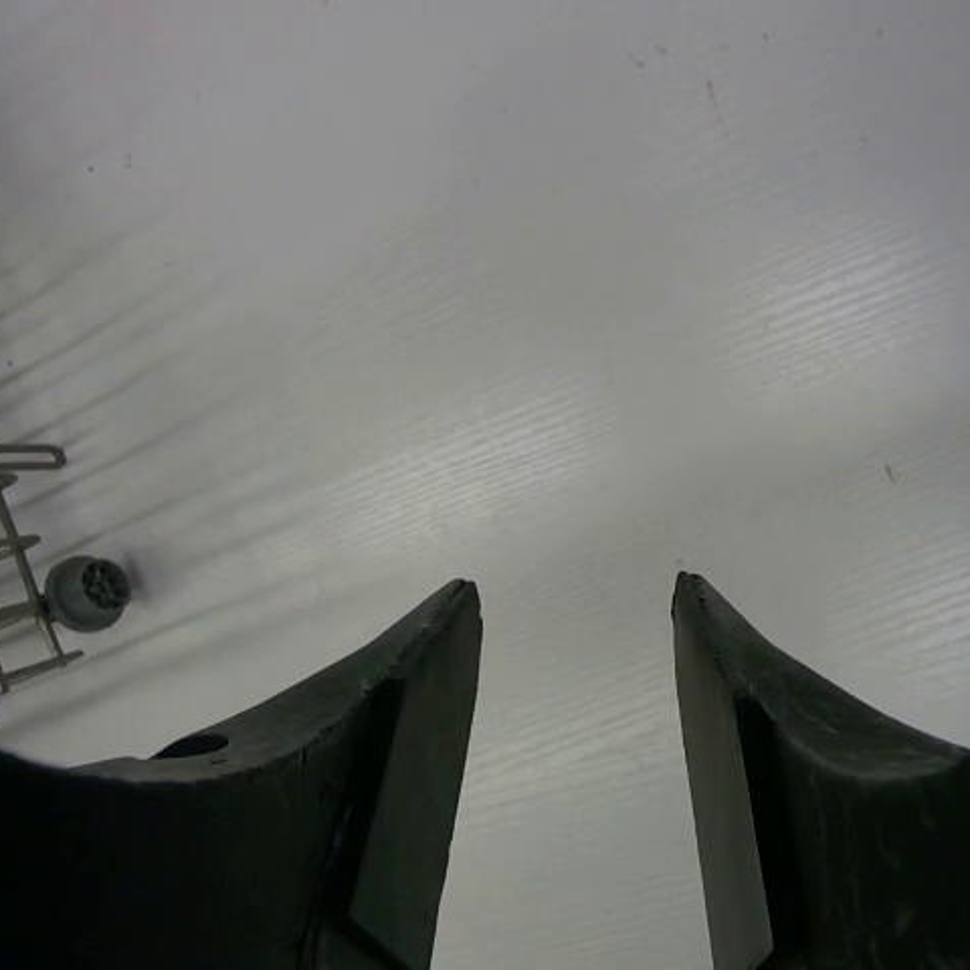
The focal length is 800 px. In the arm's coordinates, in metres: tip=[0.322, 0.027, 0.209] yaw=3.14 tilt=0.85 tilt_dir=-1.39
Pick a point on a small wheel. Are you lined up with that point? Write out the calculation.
Small wheel: pixel (85, 591)
Going straight down, the gripper lands at: (686, 517)
Error right in the picture ≈ -0.264 m
Error up in the picture ≈ -0.031 m
Picture right, in the arm's axes = (cos(yaw), sin(yaw)) = (cos(3.14), sin(3.14)) = (-1.000, 0.002)
Picture up, in the arm's axes = (-sin(yaw), cos(yaw)) = (-0.002, -1.000)
Move = error right × picture right + error up × picture up = -0.264 × (-1.000, 0.002) + (-0.031) × (-0.002, -1.000) = (0.264, 0.030) m
Goal = tip + move = (0.322, 0.027) + (0.264, 0.030) = (0.586, 0.057) m
Distance to move = √(0.264² + 0.030²) = 0.266 m
Lined up (within 0.02 m)? 0.266 ≥ 0.02, so no
